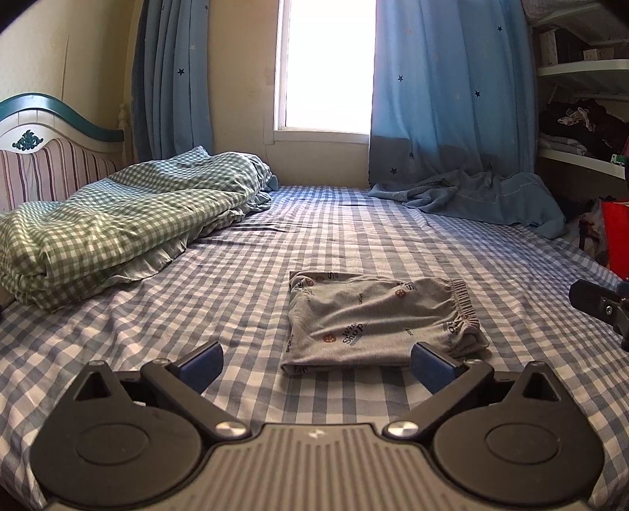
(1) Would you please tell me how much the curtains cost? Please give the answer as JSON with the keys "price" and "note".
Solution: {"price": null, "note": "Sorry, the price of the curtains can't be told from the photo."}
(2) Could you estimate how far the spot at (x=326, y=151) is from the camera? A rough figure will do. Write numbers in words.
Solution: one hundred forty-four centimetres
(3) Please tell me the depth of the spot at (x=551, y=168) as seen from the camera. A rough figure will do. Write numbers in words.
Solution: one hundred twenty-nine centimetres
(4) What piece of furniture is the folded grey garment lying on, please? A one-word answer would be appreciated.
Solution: Bed
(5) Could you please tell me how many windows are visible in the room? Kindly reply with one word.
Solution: One
